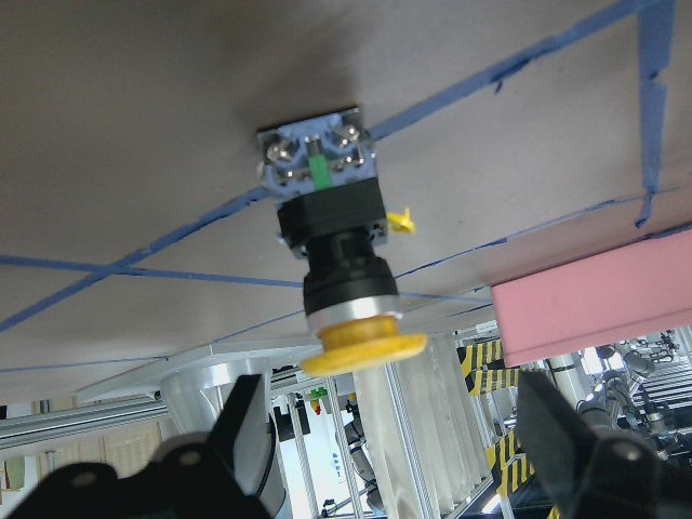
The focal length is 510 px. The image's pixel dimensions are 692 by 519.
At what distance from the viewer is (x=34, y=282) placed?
0.236m

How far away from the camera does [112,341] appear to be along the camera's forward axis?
0.406 m

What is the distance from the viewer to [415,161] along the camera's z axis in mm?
209

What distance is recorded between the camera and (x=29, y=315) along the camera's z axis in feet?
0.931

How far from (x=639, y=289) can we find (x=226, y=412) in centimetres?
56.2

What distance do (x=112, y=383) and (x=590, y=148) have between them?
1.939 ft

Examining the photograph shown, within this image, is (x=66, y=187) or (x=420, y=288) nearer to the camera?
(x=66, y=187)

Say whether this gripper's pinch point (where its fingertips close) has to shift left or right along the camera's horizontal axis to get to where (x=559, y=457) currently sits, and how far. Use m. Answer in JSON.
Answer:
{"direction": "right", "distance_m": 0.035}

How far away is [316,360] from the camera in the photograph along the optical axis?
0.482ft

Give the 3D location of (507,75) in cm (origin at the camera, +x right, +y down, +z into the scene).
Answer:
(4.9, -5.8, 16.0)

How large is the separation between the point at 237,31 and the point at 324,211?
0.182ft

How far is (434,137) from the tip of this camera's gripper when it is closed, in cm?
9.2

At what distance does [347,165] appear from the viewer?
0.155 meters

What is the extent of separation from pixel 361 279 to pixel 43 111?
0.301ft

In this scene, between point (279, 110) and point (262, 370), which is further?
point (262, 370)

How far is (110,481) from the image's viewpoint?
95 mm

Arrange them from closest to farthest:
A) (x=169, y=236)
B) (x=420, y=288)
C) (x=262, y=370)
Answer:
(x=169, y=236) → (x=420, y=288) → (x=262, y=370)

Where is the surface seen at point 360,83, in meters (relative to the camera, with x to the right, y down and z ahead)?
(0.002, -0.050, 0.146)

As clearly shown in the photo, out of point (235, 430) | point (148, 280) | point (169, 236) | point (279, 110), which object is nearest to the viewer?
point (235, 430)

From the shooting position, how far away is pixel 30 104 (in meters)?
0.120

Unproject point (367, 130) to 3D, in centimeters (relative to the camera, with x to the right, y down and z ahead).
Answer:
(0.4, -4.3, 17.1)

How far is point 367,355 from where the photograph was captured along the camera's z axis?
142 mm

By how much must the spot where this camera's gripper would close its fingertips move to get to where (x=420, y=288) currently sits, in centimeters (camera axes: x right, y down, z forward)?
(5.6, -0.7, 36.3)

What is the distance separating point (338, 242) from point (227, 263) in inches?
5.76

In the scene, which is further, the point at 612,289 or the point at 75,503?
the point at 612,289

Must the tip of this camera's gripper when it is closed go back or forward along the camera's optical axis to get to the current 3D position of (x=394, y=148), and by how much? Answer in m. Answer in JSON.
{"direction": "forward", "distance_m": 0.033}

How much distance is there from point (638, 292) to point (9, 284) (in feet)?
1.898
